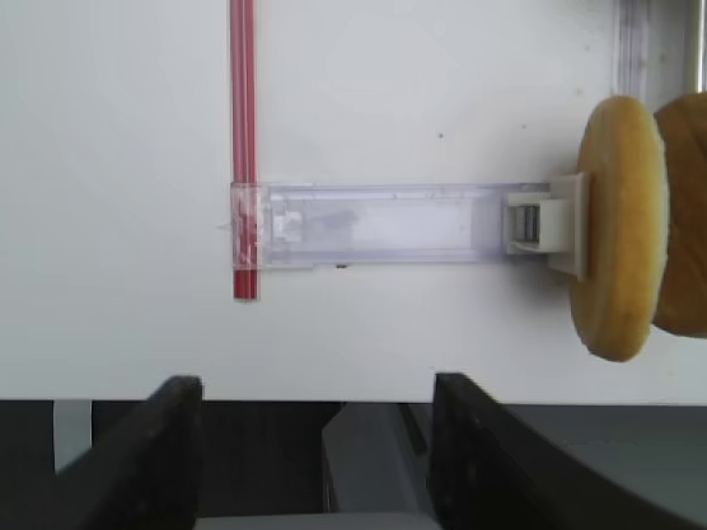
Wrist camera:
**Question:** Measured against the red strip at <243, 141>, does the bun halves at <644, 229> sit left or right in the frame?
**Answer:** right

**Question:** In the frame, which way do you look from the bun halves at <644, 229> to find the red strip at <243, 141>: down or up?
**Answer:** up

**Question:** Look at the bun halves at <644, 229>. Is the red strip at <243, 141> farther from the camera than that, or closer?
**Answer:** farther

